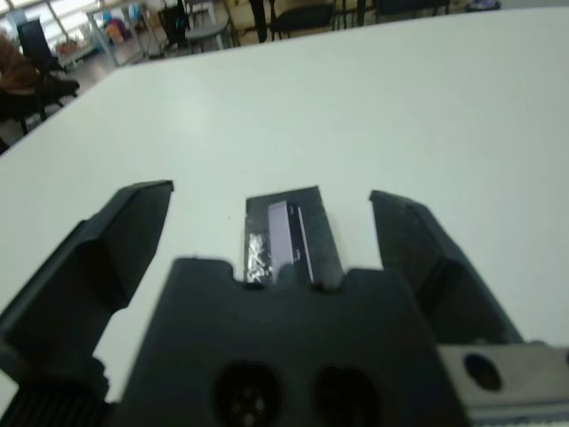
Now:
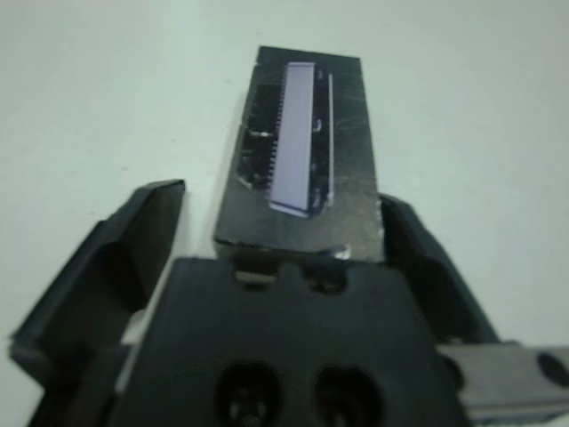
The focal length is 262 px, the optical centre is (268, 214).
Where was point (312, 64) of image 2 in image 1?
[285, 203]
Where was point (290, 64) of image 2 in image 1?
[269, 207]
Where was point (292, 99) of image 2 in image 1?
[272, 236]
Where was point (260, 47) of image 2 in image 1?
[247, 199]
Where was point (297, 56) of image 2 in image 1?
[273, 198]
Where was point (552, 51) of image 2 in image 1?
[491, 102]
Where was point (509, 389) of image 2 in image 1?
on the gripper
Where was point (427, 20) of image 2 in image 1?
[372, 120]
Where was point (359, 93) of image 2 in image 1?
[318, 219]
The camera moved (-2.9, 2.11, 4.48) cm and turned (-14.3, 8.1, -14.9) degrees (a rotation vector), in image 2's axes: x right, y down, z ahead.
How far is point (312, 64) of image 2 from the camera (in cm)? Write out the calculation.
In image 1: (285, 203)
Lens distortion: small
Without the rotation = (285, 203) rotated by (14.3, -8.1, 14.9) degrees = (259, 136)
Parallax in y = 136 − 64 = 72 px
Pixels from centre = 136 − 214 = -78 px
Depth = (focal length × move down − pixels from centre × move ahead) / parallax = (262 × 2.11 − (-78) × 4.48) / 72 = (552.82 − (-349.44)) / 72 = 902.26 / 72 = 12.5 cm
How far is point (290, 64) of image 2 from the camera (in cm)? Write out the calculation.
In image 1: (269, 207)
Lens distortion: small
Without the rotation = (269, 207) rotated by (14.3, -8.1, 14.9) degrees = (242, 136)
Parallax in y = 136 − 64 = 72 px
Pixels from centre = 136 − 214 = -78 px
Depth = (focal length × move down − pixels from centre × move ahead) / parallax = (262 × 2.11 − (-78) × 4.48) / 72 = (552.82 − (-349.44)) / 72 = 902.26 / 72 = 12.5 cm
